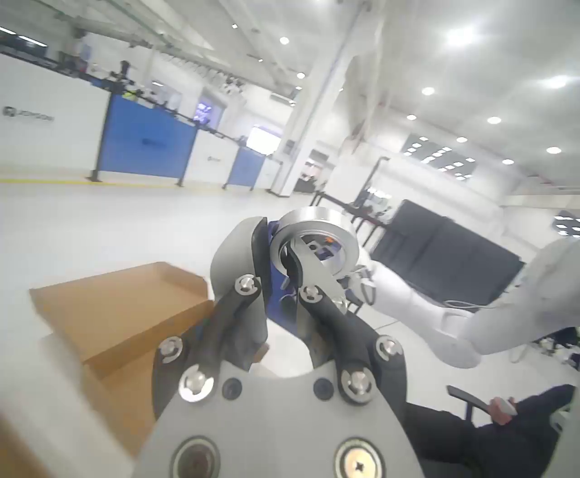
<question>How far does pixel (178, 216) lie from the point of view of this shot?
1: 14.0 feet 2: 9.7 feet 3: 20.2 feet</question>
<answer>2</answer>
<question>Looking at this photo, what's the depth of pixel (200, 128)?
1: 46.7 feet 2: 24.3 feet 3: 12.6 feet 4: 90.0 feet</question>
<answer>3</answer>
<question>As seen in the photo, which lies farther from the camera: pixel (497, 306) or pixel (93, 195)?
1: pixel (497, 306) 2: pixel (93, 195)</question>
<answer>2</answer>
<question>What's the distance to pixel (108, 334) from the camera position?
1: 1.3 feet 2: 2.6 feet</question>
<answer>1</answer>
